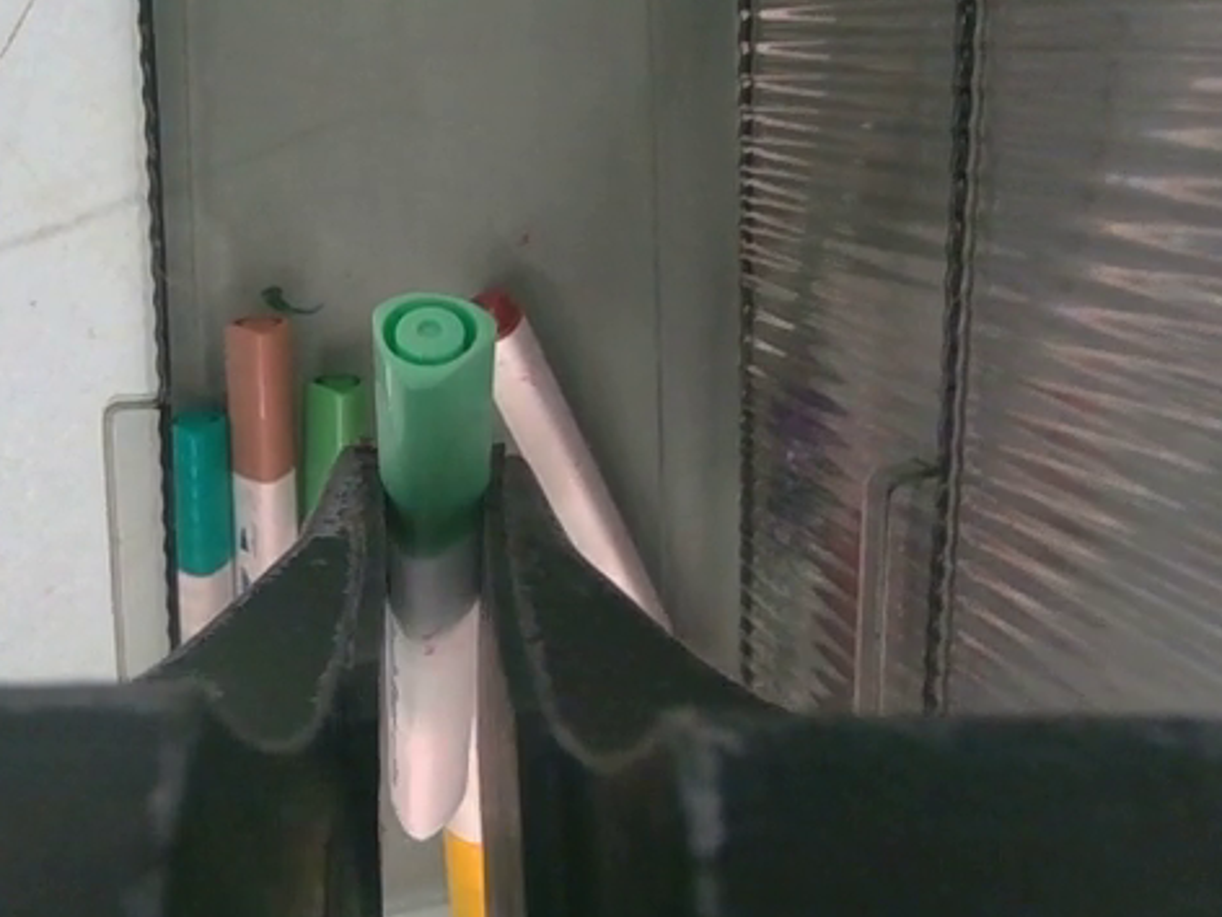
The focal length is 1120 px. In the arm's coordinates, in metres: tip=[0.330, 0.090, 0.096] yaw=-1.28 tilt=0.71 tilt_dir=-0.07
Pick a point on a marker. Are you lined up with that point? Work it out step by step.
Marker: pixel (255, 343)
Going straight down, the gripper lands at: (320, 333)
Offset right in the image ≈ -0.016 m
Offset up in the image ≈ 0.003 m
Image right, in the arm's axes = (cos(yaw), sin(yaw)) = (cos(-1.28), sin(-1.28)) = (0.287, -0.958)
Image up, in the arm's axes = (-sin(yaw), cos(yaw)) = (0.958, 0.287)
Move = offset right × image right + offset up × image up = -0.016 × (0.287, -0.958) + 0.003 × (0.958, 0.287) = (-0.002, 0.016) m
New position = tip + move = (0.330, 0.090) + (-0.002, 0.016) = (0.328, 0.106) m
Distance to move = √((-0.002)² + 0.016²) = 0.016 m
Lined up (within 0.02 m)? 0.016 < 0.02, so yes
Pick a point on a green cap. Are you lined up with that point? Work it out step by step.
Green cap: pixel (203, 423)
Going straight down, the gripper lands at: (320, 333)
Offset right in the image ≈ -0.025 m
Offset up in the image ≈ -0.014 m
Image right, in the arm's axes = (cos(yaw), sin(yaw)) = (cos(-1.28), sin(-1.28)) = (0.287, -0.958)
Image up, in the arm's axes = (-sin(yaw), cos(yaw)) = (0.958, 0.287)
Move = offset right × image right + offset up × image up = -0.025 × (0.287, -0.958) + (-0.014) × (0.958, 0.287) = (-0.021, 0.020) m
New position = tip + move = (0.330, 0.090) + (-0.021, 0.020) = (0.309, 0.110) m
Distance to move = √((-0.021)² + 0.020²) = 0.029 m
Lined up (within 0.02 m)? 0.029 ≥ 0.02, so no
